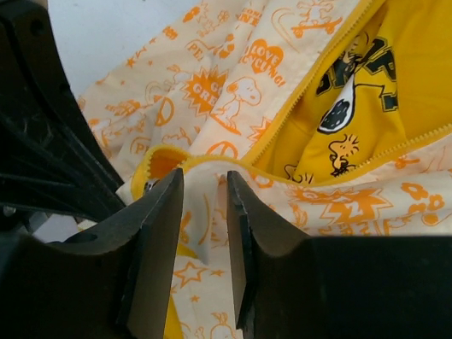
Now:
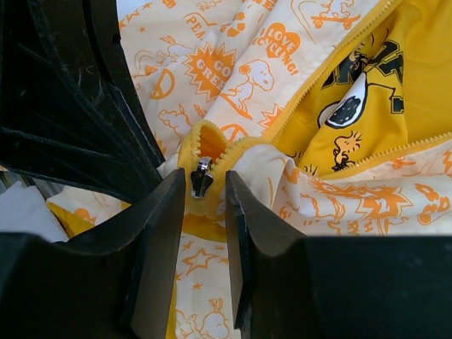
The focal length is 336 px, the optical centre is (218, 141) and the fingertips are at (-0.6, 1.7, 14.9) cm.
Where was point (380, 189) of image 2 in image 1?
[358, 192]
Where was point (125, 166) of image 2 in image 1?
[86, 193]
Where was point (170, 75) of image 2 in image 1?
[169, 102]
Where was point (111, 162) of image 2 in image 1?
[75, 190]
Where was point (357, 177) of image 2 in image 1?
[357, 181]
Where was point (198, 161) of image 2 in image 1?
[147, 182]
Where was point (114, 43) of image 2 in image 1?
[62, 92]
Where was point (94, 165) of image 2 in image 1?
[65, 194]
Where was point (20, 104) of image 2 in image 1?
out of view
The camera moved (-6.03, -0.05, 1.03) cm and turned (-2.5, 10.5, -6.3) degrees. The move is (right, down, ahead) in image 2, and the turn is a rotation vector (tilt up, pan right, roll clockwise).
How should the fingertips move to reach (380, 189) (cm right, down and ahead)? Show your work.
Same point in image 1: (358, 192)
Lens distortion: small
Without the rotation = (358, 192) rotated by (2.5, -10.5, 6.3) degrees = (284, 186)
Shift in x = 284 − 380 = -96 px
Pixels from centre = 284 − 218 = 66 px
Depth = (focal length × move right − pixels from centre × move ahead) ÷ shift = (336 × (-6.03) − 66 × 1.03) ÷ (-96) = (-2026.08 − 67.98) ÷ (-96) = -2094.06 ÷ (-96) = 21.8 cm
Right of the camera ≈ 10.7 cm
Down from the camera ≈ 3.2 cm
Offset = (right, down, depth) − fingertips = (10.7, 3.2, 21.8) − (-0.6, 1.7, 14.9) = (11.3, 1.5, 6.9) cm
Is that point where the fingertips would close? no
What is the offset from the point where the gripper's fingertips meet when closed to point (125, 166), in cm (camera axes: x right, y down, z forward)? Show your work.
Same point in image 1: (86, 193)
Lens distortion: small
Without the rotation = (86, 193) rotated by (2.5, -10.5, 6.3) degrees = (5, 163)
Shift in x = 5 − 125 = -120 px
Pixels from centre = 5 − 218 = -213 px
Depth = (focal length × move right − pixels from centre × move ahead) ÷ shift = (336 × (-6.03) − (-213) × 1.03) ÷ (-120) = (-2026.08 − (-219.39)) ÷ (-120) = -1806.69 ÷ (-120) = 15.1 cm
Right of the camera = (x − centre x) × depth ÷ focal length = (125 − 218) × 15.1 ÷ 336 = -4.2 cm
Down from the camera = (y − centre y) × depth ÷ focal length = (166 − 141) × 15.1 ÷ 336 = 1.1 cm
Offset = (right, down, depth) − fingertips = (-4.2, 1.1, 15.1) − (-0.6, 1.7, 14.9) = (-3.6, -0.6, 0.2) cm
Is that point where the fingertips would close? maybe
